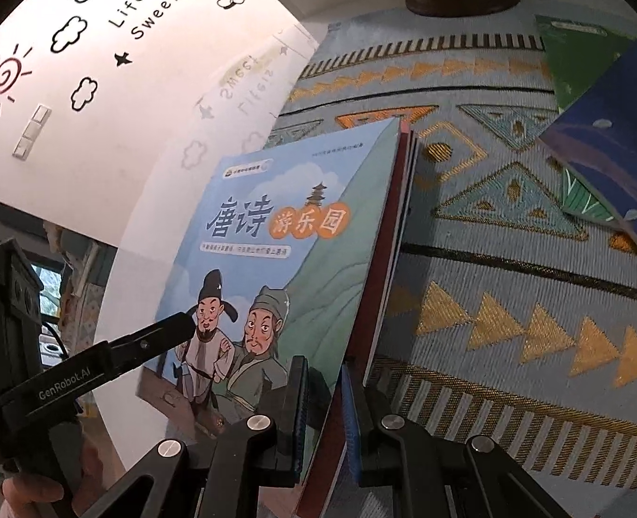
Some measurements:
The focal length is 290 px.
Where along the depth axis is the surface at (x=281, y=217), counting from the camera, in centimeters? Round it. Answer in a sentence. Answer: The range from the camera to the surface at (x=281, y=217) is 17cm.
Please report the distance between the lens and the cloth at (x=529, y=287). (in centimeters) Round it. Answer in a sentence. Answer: Looking through the camera, the cloth at (x=529, y=287) is about 11cm away.
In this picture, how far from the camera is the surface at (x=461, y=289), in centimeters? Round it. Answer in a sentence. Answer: The surface at (x=461, y=289) is at a depth of 13cm.
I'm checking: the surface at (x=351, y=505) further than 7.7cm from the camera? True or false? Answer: true
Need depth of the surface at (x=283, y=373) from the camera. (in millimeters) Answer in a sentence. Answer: The z-distance from the camera to the surface at (x=283, y=373) is 135mm.
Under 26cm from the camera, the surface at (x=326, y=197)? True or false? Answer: true
